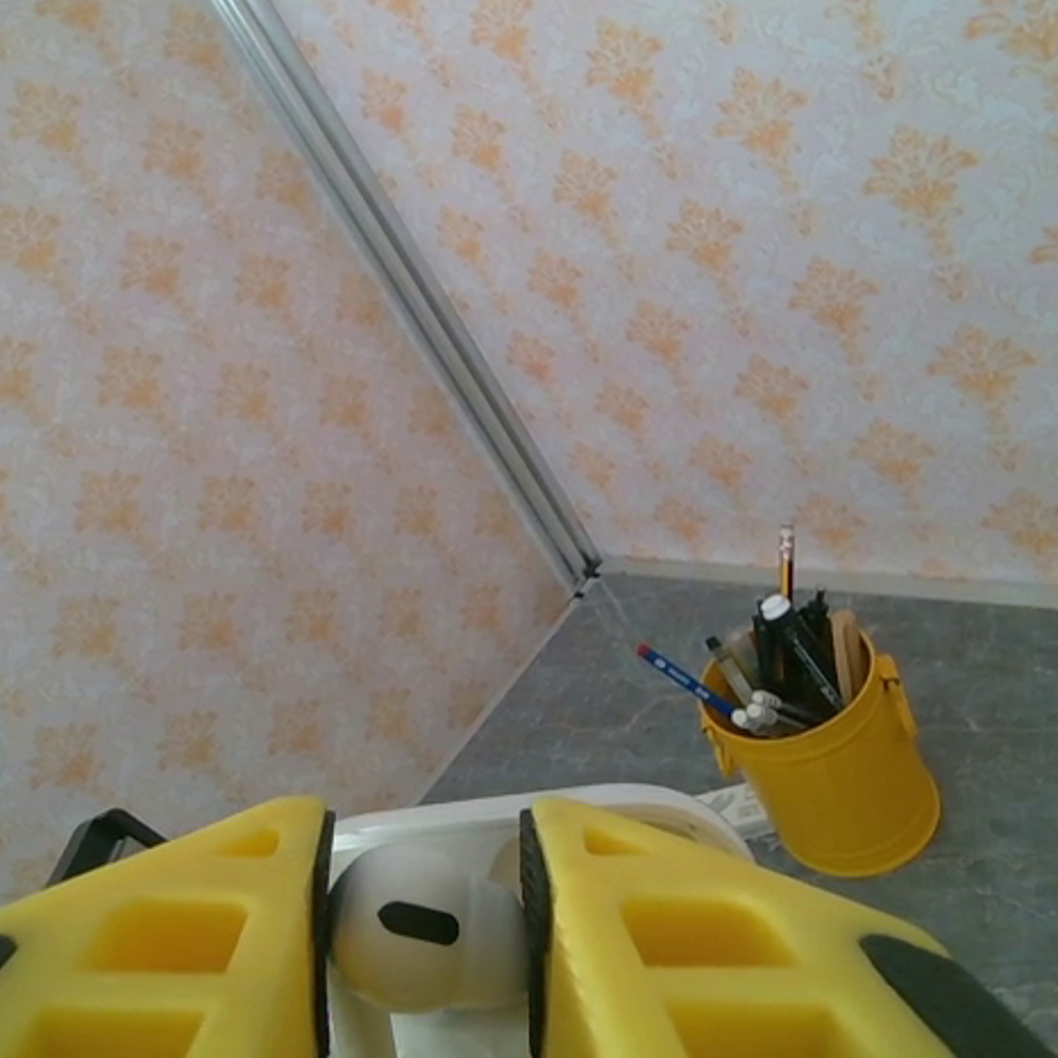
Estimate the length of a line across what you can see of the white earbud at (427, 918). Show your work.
True size ≈ 1.4 cm
Opposite edges: (427, 850), (427, 1011)
Size in pixels = 1011 − 850 = 161 px
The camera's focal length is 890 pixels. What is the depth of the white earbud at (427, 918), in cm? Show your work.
Depth = focal length × true size ÷ size in pixels = 890 × 1.4 ÷ 161 = 7.7 cm
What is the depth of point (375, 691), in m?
0.808
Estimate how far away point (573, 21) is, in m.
0.559
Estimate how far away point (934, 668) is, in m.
0.571
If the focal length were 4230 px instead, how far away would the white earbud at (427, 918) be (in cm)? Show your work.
Depth = focal length × true size ÷ size in pixels = 4230 × 1.4 ÷ 161 = 36.8 cm
